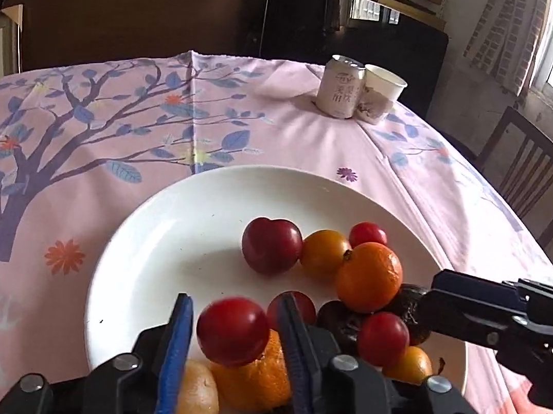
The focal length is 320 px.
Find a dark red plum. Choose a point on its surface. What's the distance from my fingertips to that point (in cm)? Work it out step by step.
Where the fingertips would meet: at (233, 308), depth ≈ 13.1 cm
Dark red plum: at (271, 244), depth ≈ 20.6 cm
Forward = object depth - fingertip depth = 20.6 - 13.1 = 7.5 cm
Right of the fingertips ≈ 2.4 cm
Down from the fingertips ≈ -2.3 cm
Straight-line distance = √(forward² + right² + down²) = √(7.5² + 2.4² + (-2.3)²) = 8.2 cm
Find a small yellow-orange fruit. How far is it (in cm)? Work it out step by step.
Position in the image: (322, 249)
Opposite edges: (310, 275), (335, 230)
Size in the image = √((335 - 310)² + (275 - 230)²) = 51 px
True size ≈ 3.6 cm
Depth = focal length · true size / size in the image = 320 · 3.6 / 51 = 22.6 cm
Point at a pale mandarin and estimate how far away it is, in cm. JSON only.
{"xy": [195, 401], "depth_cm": 12.4}
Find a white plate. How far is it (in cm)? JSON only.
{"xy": [161, 237], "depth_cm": 21.7}
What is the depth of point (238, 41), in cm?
102.5
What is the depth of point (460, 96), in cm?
117.3
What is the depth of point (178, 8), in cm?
89.4
